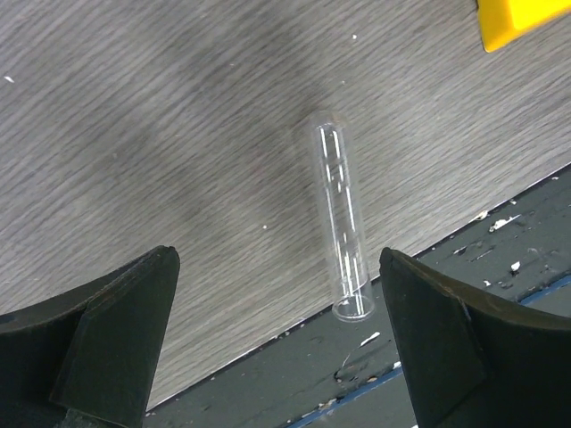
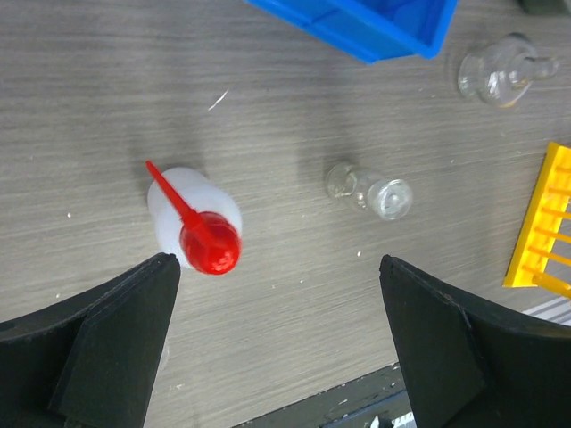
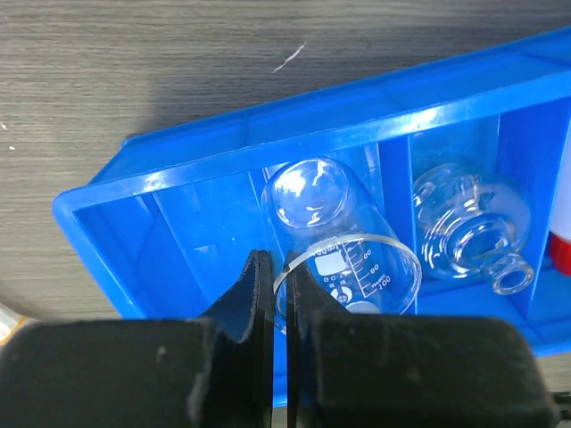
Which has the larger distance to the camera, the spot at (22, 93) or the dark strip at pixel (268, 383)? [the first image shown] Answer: The dark strip at pixel (268, 383)
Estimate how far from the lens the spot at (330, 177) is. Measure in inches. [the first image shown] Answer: 6.6 inches
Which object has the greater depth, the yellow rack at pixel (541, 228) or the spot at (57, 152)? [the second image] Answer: The yellow rack at pixel (541, 228)
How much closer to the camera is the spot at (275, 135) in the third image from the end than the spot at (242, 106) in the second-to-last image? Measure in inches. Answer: 6.5 inches
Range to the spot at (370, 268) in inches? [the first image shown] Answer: 7.3 inches
